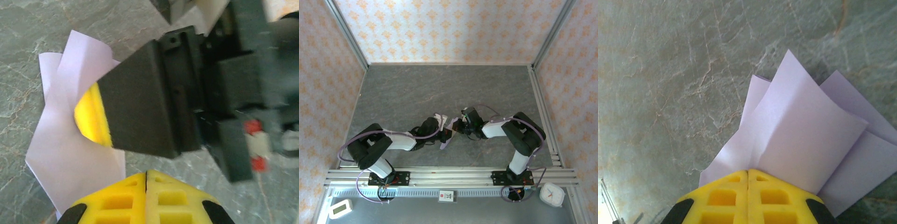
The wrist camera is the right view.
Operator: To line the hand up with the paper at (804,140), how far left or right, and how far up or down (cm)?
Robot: Right 2.0 centimetres; up 3.2 centimetres
